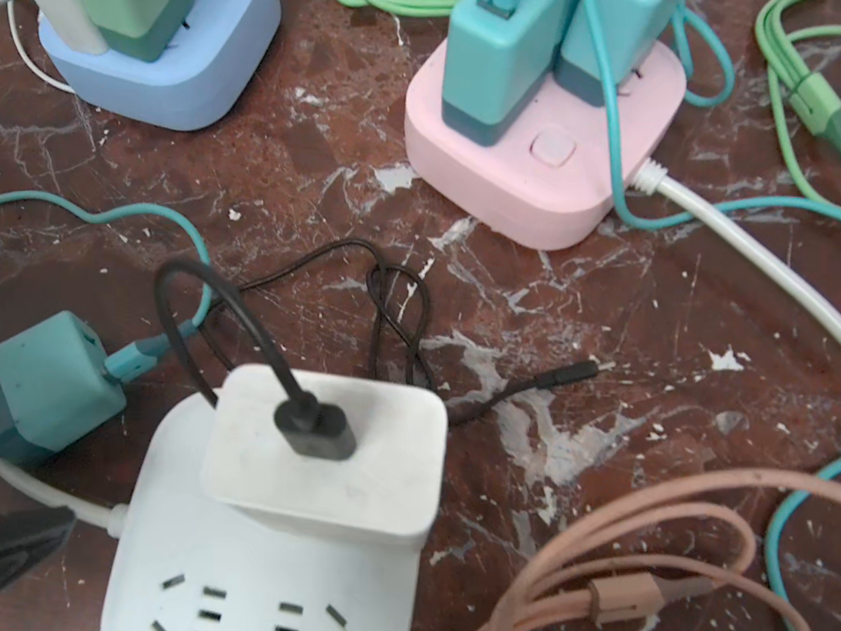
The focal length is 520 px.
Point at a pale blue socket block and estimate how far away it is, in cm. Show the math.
Pixel: (179, 91)
Edge pixels: (76, 93), (279, 2)
Size in the image = √((279 - 76)² + (93 - 2)²) = 222 px
Actual size ≈ 10.9 cm
Distance = focal length · actual size / size in the image = 520 · 10.9 / 222 = 25.5 cm
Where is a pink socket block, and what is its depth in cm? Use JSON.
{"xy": [532, 184], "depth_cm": 20.3}
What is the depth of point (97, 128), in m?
0.27
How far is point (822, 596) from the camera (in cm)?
17.9
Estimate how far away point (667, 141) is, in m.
0.24
